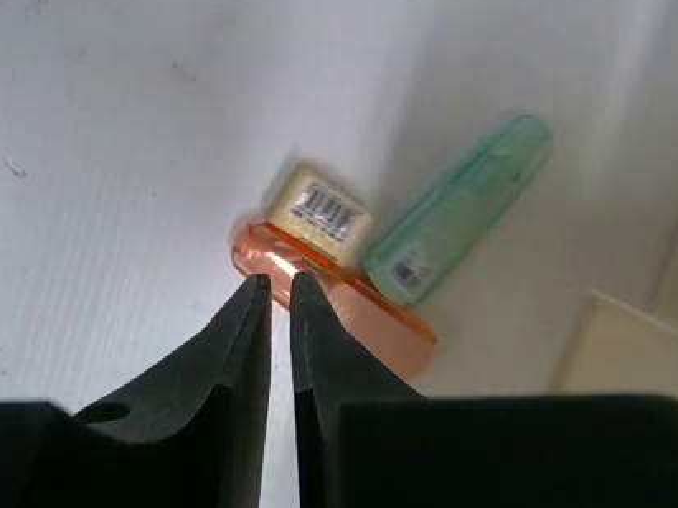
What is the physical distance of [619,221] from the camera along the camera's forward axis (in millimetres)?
264

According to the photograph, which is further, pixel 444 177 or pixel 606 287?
pixel 606 287

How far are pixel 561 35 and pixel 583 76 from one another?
0.059 ft

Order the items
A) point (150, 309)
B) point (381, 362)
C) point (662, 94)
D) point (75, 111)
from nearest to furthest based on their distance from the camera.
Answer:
point (381, 362)
point (75, 111)
point (150, 309)
point (662, 94)

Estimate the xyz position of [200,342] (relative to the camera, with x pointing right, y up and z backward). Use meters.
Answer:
(-0.022, -0.014, -0.103)

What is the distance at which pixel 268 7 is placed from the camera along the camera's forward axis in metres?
0.213

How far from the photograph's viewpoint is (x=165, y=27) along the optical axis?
208mm

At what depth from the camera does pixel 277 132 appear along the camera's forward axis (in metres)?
0.225

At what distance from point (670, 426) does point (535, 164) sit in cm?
21.8

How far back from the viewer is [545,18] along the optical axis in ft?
0.774

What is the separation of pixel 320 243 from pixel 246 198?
0.031 metres

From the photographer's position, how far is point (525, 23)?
23.5 centimetres

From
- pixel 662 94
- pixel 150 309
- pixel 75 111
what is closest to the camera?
pixel 75 111

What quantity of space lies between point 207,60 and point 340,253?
0.080 metres

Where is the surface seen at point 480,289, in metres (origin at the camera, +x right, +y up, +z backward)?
(0.055, -0.013, -0.258)

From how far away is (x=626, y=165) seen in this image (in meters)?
0.259

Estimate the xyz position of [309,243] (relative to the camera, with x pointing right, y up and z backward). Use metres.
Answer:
(-0.010, 0.004, -0.226)

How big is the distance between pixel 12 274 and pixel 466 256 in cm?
16.4

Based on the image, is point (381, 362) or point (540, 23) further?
point (540, 23)

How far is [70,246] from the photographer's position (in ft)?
0.719

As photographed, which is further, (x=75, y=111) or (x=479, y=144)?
(x=479, y=144)

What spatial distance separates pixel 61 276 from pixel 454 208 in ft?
0.457

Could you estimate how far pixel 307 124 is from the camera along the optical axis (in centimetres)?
22.6
